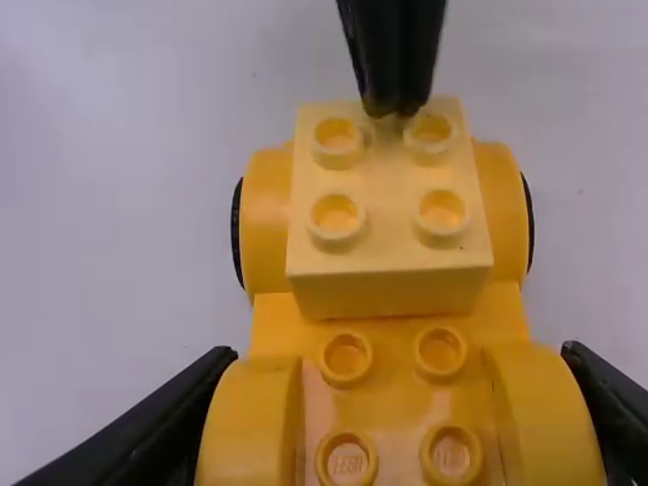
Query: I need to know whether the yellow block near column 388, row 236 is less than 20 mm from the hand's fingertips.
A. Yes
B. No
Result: B
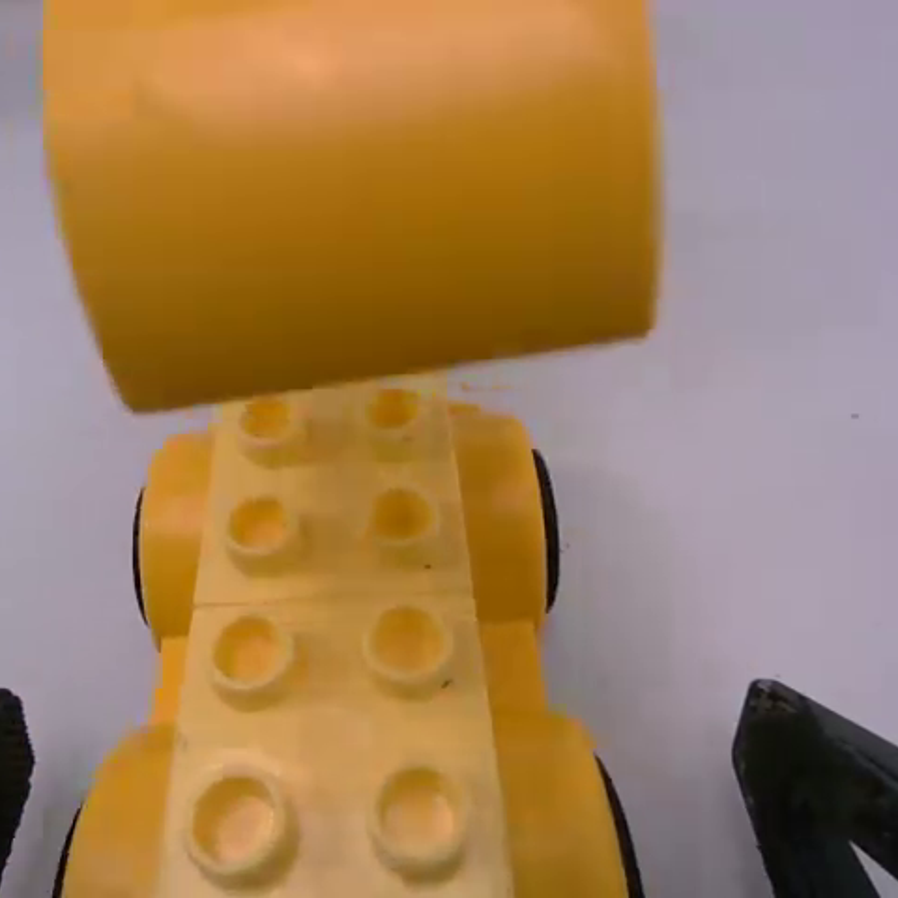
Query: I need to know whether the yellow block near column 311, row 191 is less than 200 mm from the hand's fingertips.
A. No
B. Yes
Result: B
